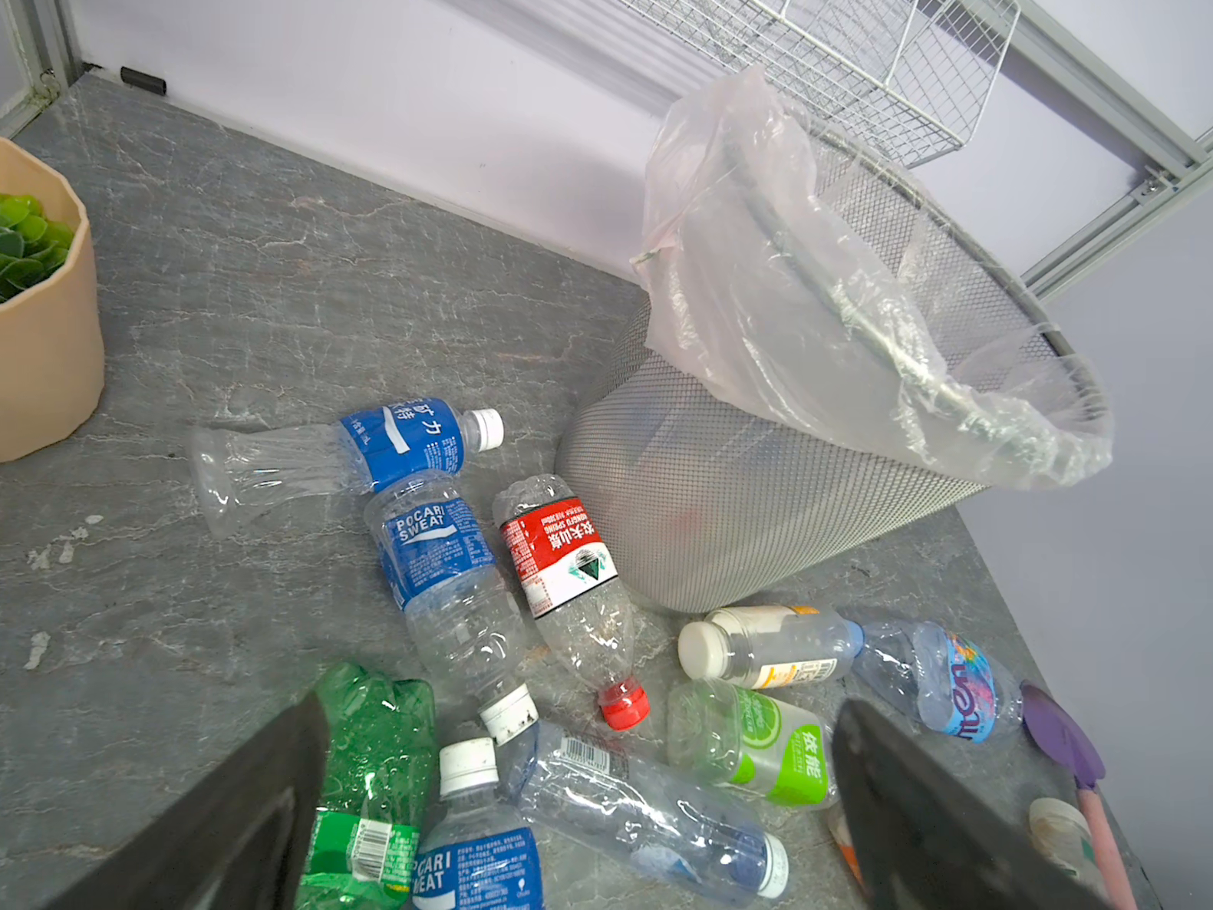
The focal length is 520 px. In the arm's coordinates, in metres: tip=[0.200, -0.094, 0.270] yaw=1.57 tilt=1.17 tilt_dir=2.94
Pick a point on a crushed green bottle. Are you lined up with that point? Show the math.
Crushed green bottle: at (370, 756)
Spot straight below the gripper: (357, 830)
Error right in the image ≈ -0.001 m
Error up in the image ≈ 0.029 m
Image right, in the arm's axes = (cos(yaw), sin(yaw)) = (cos(1.57), sin(1.57)) = (0.001, 1.000)
Image up, in the arm's axes = (-sin(yaw), cos(yaw)) = (-1.000, 0.001)
Move = error right × image right + error up × image up = -0.001 × (0.001, 1.000) + 0.029 × (-1.000, 0.001) = (-0.029, -0.001) m
Goal = tip + move = (0.200, -0.094) + (-0.029, -0.001) = (0.171, -0.095) m
Distance to move = √((-0.029)² + (-0.001)²) = 0.029 m
Lined up (within 0.02 m)? 0.029 ≥ 0.02, so no
